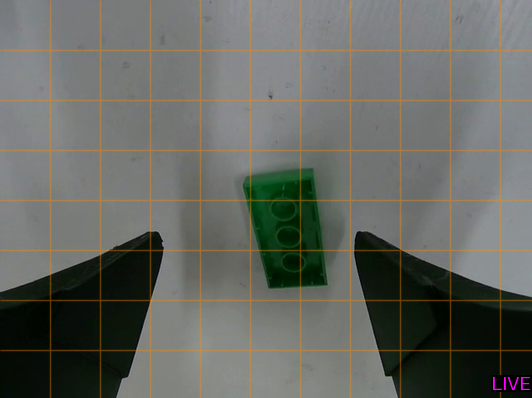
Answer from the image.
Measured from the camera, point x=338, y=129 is 13.9 cm away.
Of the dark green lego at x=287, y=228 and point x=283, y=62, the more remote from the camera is the dark green lego at x=287, y=228.
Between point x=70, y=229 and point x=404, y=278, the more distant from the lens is point x=70, y=229.
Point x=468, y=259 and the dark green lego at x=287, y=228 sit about 9.5 cm from each other.
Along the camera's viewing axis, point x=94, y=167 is 16.3 cm out.
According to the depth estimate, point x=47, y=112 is 15.1 cm from the camera.
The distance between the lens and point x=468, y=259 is 16.5 cm.
